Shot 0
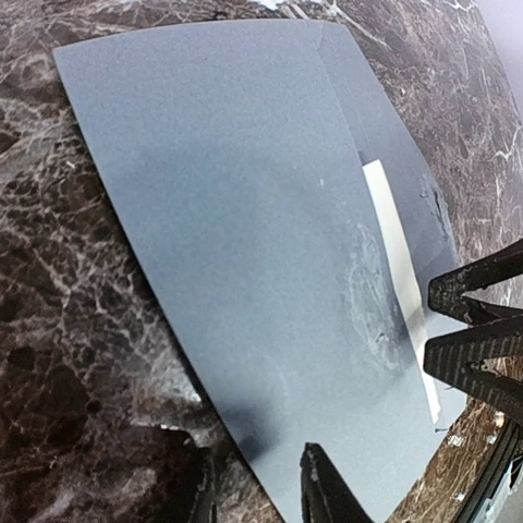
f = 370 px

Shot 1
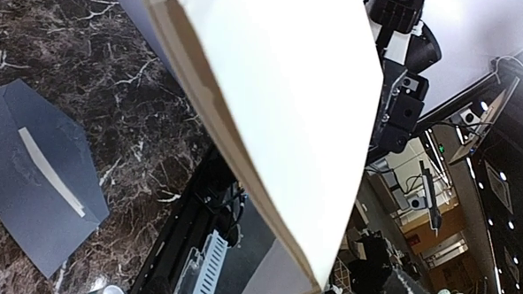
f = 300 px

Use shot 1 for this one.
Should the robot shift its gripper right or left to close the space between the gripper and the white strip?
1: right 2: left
2: left
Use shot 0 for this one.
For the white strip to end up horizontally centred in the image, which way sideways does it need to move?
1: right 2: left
2: left
